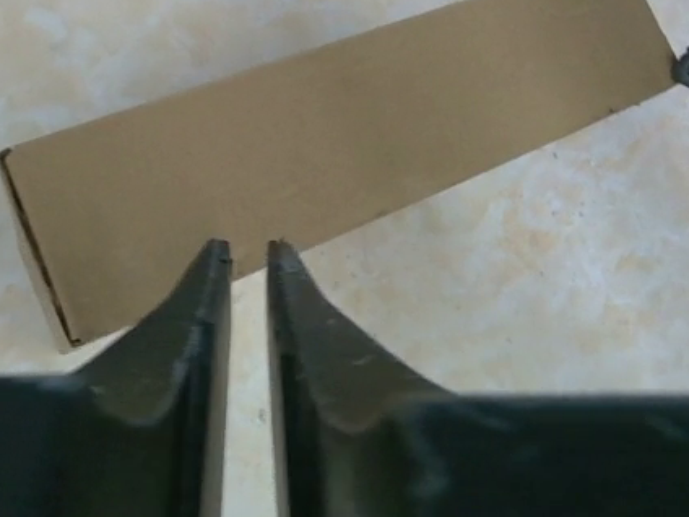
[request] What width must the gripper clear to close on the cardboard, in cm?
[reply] It's about 5.9 centimeters across.
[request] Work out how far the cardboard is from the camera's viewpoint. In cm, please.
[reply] The camera is 22.8 centimeters from the cardboard.
